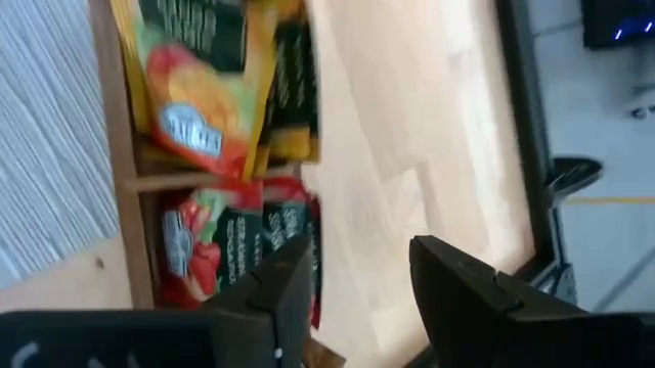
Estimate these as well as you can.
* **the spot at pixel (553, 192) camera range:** 30.0 cm.
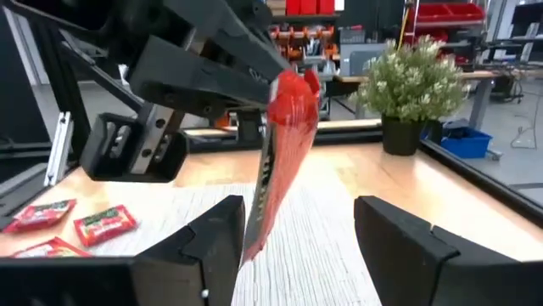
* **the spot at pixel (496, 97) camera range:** 362.6 cm.
